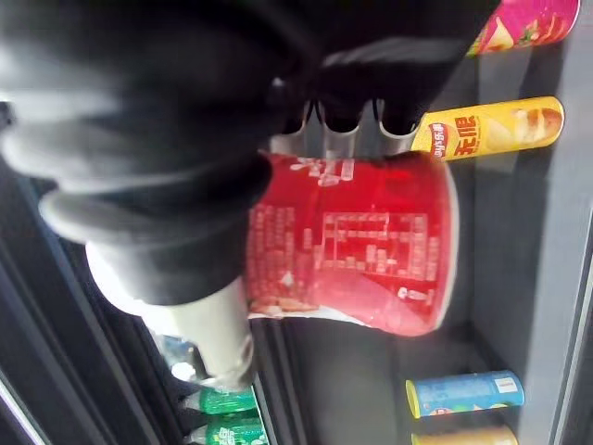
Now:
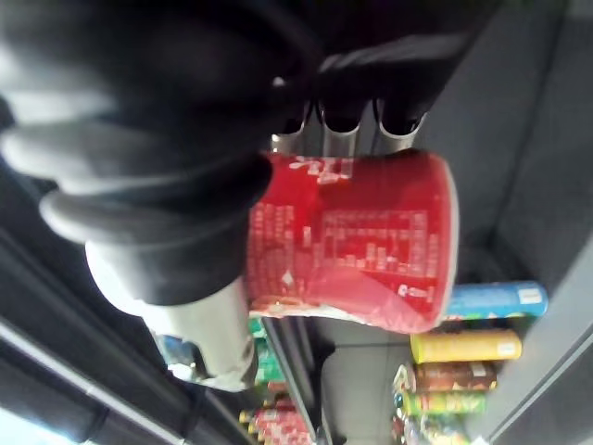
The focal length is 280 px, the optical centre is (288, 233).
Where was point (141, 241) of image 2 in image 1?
on the gripper
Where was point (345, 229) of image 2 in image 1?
moved
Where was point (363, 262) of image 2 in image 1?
moved
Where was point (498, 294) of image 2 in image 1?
[478, 384]
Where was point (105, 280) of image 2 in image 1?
on the gripper
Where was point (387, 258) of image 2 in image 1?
moved
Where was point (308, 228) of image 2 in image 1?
moved
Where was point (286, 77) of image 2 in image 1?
on the gripper
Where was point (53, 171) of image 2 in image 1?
on the gripper
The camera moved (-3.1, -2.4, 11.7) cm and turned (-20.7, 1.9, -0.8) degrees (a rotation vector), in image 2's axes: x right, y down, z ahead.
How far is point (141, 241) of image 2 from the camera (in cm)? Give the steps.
In image 1: it moves with the camera, so can't triangulate
Depth ~ 5.7 cm
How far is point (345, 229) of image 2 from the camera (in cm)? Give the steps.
In image 1: it moved, so can't triangulate
Depth ~ 8.7 cm
